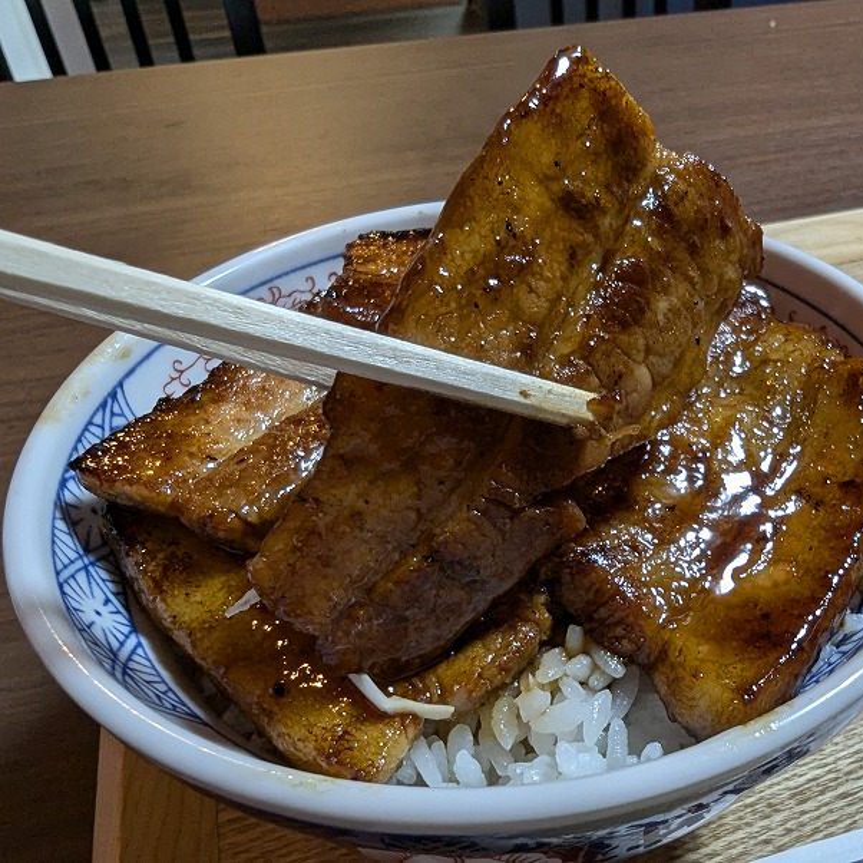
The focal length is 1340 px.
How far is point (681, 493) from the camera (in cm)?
22.6
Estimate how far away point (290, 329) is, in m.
0.174
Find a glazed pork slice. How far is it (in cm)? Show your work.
Location: (522, 303)
Edge pixels: (329, 660), (655, 144)
Size in the image = √((655 - 329)² + (660 - 144)²) = 610 px
Real size ≈ 9.0 cm
Depth = focal length × real size / size in the image = 1340 × 9.0 / 610 = 19.8 cm
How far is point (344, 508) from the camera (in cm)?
18.9
